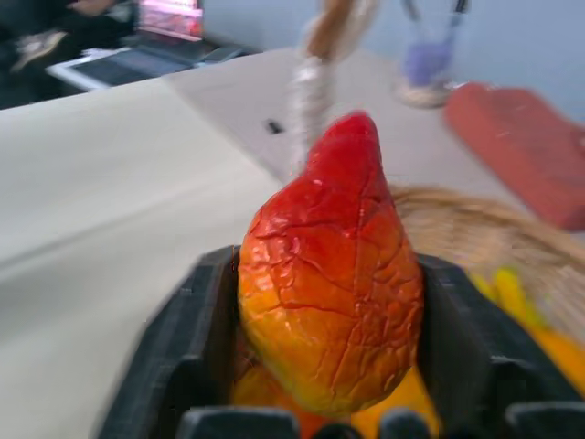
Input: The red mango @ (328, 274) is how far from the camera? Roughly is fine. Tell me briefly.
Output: Estimated at 0.07 meters.
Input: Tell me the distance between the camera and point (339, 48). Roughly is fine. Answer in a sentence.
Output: It's 0.14 meters away.
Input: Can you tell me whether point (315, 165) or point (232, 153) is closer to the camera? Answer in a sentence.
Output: That would be point (315, 165).
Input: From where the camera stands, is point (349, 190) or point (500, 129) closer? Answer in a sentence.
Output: Point (349, 190) is closest.
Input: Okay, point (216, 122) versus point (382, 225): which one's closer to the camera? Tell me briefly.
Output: Point (382, 225), I think.
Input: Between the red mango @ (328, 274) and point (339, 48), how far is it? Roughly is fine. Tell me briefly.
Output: approx 0.10 meters
